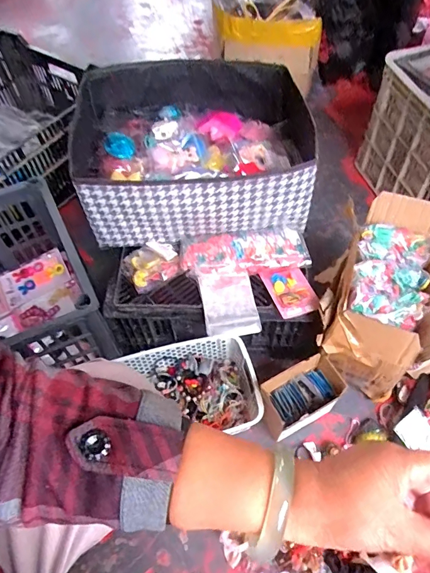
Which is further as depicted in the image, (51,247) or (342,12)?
(342,12)

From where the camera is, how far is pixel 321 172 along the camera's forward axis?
3.952ft

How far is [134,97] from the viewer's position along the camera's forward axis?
0.884 m

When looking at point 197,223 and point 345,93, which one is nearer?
point 197,223

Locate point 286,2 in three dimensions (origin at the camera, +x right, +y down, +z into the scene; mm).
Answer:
(199, -771, 1171)

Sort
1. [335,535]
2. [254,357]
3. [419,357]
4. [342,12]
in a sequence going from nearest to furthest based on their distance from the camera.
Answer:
[335,535]
[419,357]
[254,357]
[342,12]

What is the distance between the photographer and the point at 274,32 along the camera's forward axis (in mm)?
1211

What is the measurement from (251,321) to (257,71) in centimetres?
53.9

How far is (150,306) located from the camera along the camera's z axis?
74.3 cm

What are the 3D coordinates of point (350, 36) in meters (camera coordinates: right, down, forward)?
(0.430, -0.779, 1.320)

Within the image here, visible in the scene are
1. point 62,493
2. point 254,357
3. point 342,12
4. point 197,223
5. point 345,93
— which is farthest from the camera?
point 345,93

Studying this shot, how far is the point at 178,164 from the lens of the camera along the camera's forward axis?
780 mm

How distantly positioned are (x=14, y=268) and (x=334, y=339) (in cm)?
72.4

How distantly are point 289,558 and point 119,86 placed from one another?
3.116ft

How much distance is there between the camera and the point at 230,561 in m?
0.647

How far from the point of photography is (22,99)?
4.971ft

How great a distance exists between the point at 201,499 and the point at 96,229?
62.1cm

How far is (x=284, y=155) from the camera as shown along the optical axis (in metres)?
0.813

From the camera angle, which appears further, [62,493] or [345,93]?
[345,93]

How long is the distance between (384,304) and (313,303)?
12.3cm

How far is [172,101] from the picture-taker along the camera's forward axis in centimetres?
90.5

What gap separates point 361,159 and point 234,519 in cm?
119.8

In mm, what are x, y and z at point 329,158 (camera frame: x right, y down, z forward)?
(360, -392, 1273)
